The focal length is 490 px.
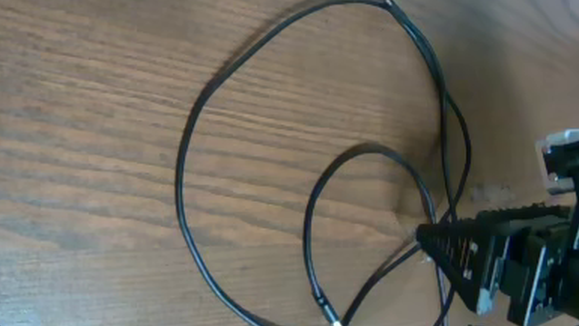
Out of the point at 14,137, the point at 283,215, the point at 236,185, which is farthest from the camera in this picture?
the point at 283,215

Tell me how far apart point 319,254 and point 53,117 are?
0.221 metres

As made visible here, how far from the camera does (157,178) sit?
304 millimetres

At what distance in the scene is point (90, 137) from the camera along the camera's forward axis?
10.97 inches

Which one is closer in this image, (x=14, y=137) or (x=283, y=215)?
(x=14, y=137)

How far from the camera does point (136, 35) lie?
295 mm

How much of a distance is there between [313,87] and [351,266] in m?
0.149

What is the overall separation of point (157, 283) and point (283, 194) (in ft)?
0.372

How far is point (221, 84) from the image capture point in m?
0.332

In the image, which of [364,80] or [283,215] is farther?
[364,80]

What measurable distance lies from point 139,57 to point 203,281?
153 mm

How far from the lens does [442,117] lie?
1.552 ft

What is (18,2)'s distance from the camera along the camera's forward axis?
0.254m

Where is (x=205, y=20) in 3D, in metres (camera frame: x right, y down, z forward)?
(-0.056, -0.095, 0.324)

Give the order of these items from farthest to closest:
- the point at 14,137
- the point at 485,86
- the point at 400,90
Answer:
1. the point at 485,86
2. the point at 400,90
3. the point at 14,137

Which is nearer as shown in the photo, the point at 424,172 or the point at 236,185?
the point at 236,185

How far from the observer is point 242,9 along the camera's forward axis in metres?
0.342

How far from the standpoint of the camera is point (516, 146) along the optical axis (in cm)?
55.3

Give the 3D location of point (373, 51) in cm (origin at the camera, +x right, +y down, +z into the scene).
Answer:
(6.8, -9.2, 41.9)

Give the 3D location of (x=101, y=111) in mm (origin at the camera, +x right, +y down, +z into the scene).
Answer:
(-112, -31, 282)

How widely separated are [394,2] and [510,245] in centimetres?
21.9

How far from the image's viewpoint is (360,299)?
0.412m

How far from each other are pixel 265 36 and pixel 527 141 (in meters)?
0.357
